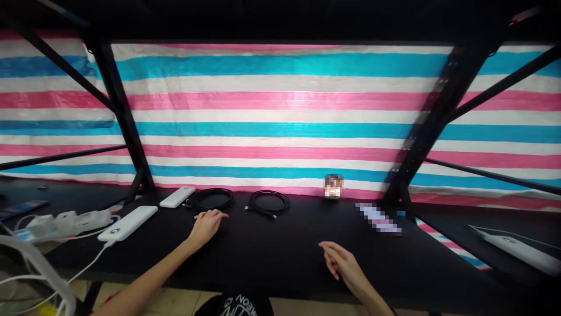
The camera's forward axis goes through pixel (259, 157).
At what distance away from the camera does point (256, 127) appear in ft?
1.75

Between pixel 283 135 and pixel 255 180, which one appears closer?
pixel 283 135

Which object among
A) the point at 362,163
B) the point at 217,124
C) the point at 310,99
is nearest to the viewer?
the point at 310,99

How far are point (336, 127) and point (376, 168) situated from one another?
30.5 cm

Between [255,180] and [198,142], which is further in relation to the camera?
[255,180]

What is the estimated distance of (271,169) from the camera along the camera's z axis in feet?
2.06

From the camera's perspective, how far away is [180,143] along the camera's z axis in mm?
590

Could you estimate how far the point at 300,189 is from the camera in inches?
25.11

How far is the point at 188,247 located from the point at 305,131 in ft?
1.91

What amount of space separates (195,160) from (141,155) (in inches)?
9.28

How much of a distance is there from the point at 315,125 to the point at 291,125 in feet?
0.31

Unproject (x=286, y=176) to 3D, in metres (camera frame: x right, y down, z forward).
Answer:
(0.124, 0.115, 0.638)

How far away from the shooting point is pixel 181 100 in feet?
1.61

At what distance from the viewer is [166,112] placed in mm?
526

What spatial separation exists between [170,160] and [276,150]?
18.97 inches

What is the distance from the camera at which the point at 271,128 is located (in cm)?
53.4

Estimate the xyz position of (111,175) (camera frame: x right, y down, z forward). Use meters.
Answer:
(-0.748, 0.118, 0.694)

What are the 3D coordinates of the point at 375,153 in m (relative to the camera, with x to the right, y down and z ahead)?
(0.481, -0.021, 0.571)

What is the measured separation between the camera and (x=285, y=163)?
0.61m

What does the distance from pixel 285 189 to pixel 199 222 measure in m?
0.39

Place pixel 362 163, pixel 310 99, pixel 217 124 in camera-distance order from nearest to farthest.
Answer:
pixel 310 99, pixel 217 124, pixel 362 163

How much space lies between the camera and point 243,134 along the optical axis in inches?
21.68

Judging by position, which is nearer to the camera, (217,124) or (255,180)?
(217,124)
